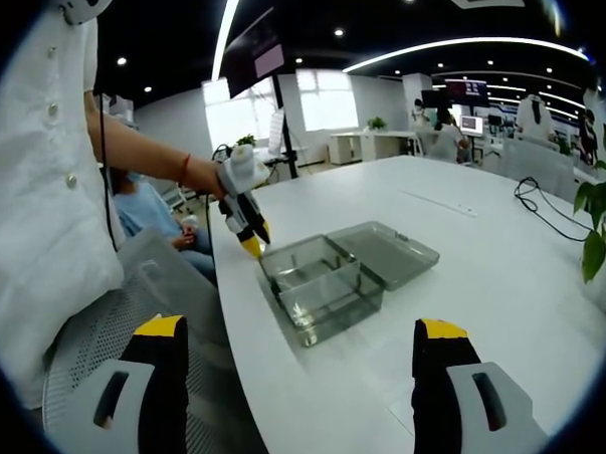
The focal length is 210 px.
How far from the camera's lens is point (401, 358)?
177 mm

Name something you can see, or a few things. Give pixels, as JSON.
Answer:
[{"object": "mesh chair seat", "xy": [111, 332]}]

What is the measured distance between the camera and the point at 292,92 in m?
4.556

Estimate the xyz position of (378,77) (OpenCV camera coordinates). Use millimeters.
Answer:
(2293, -4518, 4985)

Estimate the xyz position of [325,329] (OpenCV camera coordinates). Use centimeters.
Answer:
(2.4, 11.0, 20.9)

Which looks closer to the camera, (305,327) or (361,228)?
(305,327)

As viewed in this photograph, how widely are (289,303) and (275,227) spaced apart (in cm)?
29.7

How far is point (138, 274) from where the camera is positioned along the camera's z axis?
195mm

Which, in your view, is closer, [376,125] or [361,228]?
[361,228]

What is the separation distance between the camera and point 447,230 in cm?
37.5

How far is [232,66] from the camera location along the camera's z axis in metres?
0.969

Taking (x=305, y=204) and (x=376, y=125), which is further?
(x=376, y=125)

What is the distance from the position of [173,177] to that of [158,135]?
519.7 cm

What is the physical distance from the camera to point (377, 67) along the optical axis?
4.382 metres

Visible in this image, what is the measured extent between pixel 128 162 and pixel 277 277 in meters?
0.322

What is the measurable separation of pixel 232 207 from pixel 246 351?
230 millimetres

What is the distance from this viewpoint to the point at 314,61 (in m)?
4.264

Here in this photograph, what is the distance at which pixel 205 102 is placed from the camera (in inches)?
157.01
